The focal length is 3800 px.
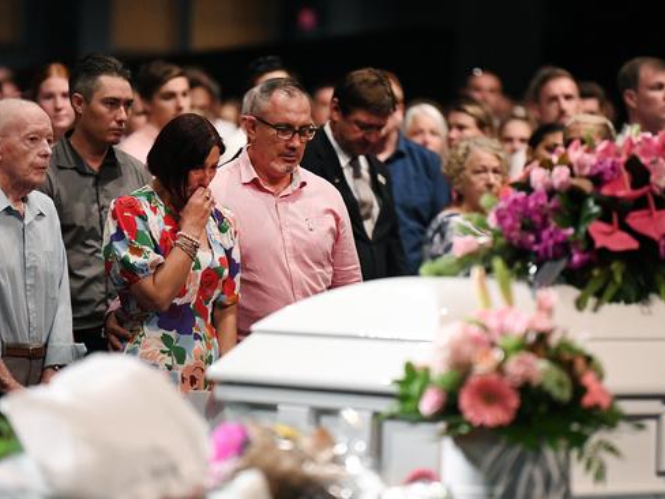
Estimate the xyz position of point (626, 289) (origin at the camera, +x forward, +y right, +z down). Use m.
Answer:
(8.28, 0.64, 0.09)

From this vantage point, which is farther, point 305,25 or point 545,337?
point 305,25

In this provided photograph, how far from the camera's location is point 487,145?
14.9 metres

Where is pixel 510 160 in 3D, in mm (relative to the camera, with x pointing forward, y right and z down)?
(16300, 763, -383)

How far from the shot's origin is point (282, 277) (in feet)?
36.8

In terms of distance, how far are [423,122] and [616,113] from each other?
13.1 feet

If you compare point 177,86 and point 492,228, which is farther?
point 177,86

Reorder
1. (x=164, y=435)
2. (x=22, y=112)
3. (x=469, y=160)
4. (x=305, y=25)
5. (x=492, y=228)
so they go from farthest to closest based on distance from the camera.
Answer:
(x=305, y=25), (x=469, y=160), (x=22, y=112), (x=492, y=228), (x=164, y=435)

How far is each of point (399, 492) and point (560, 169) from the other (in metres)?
1.38

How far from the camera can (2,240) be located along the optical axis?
1103 cm

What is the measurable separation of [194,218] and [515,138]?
742cm

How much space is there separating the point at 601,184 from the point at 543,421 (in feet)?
4.83

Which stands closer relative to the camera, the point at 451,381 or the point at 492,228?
the point at 451,381

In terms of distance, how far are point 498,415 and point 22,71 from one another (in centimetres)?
1396

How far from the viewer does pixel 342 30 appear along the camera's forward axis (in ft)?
99.4

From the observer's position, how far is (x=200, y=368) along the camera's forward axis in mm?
10436

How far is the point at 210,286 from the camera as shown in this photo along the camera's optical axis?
10.6 metres

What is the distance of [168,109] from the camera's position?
49.8ft

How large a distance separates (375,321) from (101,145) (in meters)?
4.27

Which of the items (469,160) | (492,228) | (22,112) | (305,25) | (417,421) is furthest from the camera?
(305,25)

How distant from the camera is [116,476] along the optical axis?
19.3 ft

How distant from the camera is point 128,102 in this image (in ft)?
41.6

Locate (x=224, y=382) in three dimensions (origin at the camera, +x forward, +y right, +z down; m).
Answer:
(8.18, -0.23, 0.29)
